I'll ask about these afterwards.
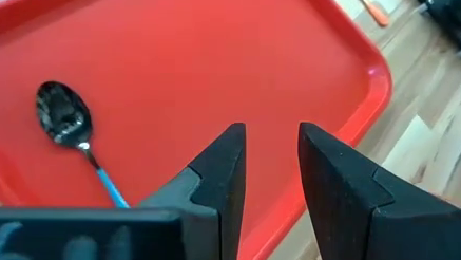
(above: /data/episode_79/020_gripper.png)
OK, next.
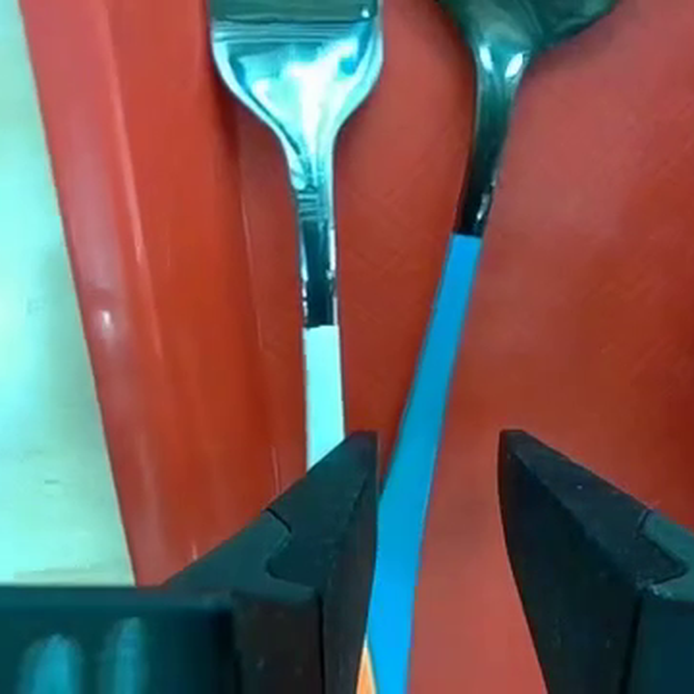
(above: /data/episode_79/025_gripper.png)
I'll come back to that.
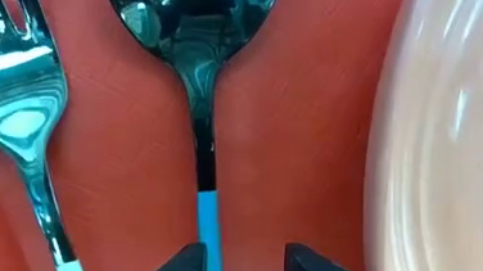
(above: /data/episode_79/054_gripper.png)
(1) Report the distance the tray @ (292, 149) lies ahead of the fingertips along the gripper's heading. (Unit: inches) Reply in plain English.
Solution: Roughly 0.6 inches ahead of the tips.
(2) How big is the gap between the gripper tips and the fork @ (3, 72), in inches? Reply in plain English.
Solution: 3.0 inches in a straight line.
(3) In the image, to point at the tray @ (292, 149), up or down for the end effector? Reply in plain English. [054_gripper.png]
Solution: Go up.
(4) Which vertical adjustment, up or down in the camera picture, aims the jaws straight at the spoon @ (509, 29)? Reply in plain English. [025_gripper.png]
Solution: Up in the wrist-cam view.
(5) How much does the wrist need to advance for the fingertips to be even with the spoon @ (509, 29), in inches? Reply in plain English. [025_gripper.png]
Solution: Looks like 0.6 inches.
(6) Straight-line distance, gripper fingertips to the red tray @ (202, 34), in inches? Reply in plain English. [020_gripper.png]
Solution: 12.9 inches in a straight line.
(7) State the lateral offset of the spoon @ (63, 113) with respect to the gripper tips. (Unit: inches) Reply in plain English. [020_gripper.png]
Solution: Should be 6.9 inches to the left.
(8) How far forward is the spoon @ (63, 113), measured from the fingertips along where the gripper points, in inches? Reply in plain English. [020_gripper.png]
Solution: The spoon @ (63, 113) is 7.2 inches ahead.
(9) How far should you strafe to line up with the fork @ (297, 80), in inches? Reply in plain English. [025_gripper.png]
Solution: 1.0 inches to the left, approximately.
